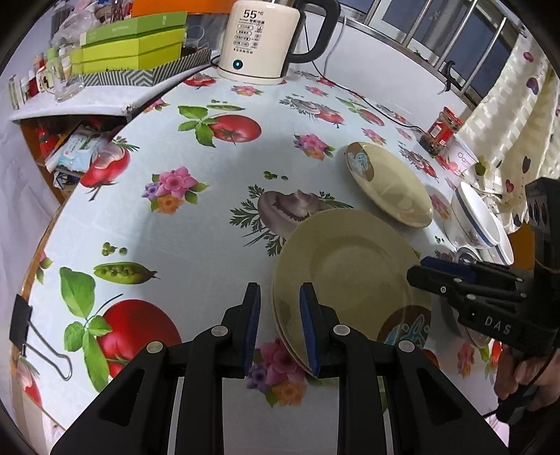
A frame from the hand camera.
Give an estimate of the distance between the red jar located at (443, 130) and the spot at pixel (382, 141).
Options: 11.2 centimetres | 2.7 centimetres | 22.8 centimetres | 5.5 centimetres
Answer:
22.8 centimetres
What's the range from the camera to the red jar located at (443, 130)?
Options: 51.5 centimetres | 36.7 centimetres
Answer:
36.7 centimetres
Of the spot at pixel (270, 209) and the spot at pixel (329, 160), is the latter farther from the camera?
Options: Yes | No
Answer:
Yes
